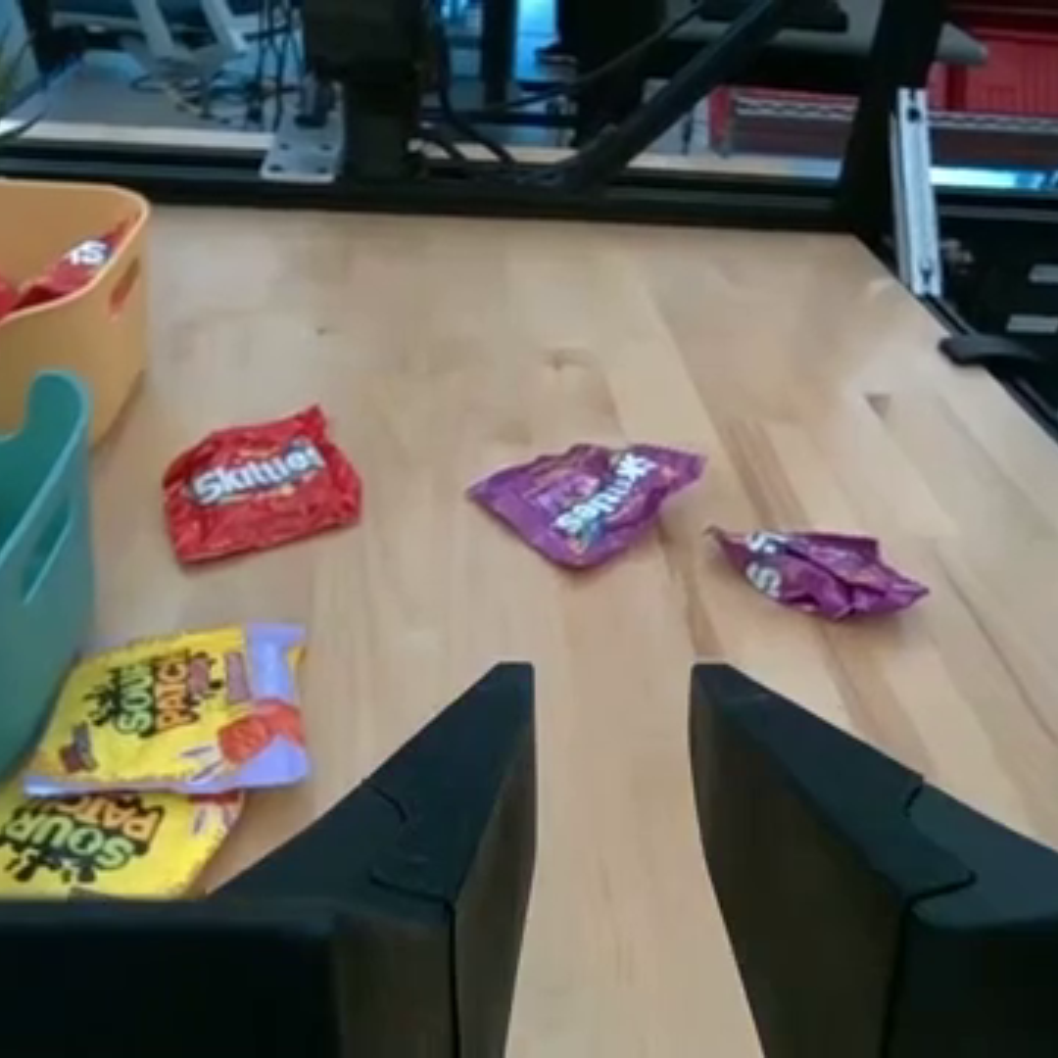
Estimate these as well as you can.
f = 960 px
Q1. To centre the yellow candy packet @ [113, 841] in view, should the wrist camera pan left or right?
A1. Left

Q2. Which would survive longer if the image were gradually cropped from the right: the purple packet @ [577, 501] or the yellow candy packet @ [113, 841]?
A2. The yellow candy packet

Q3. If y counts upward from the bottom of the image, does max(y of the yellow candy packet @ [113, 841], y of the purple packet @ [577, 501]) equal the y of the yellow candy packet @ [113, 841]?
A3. No

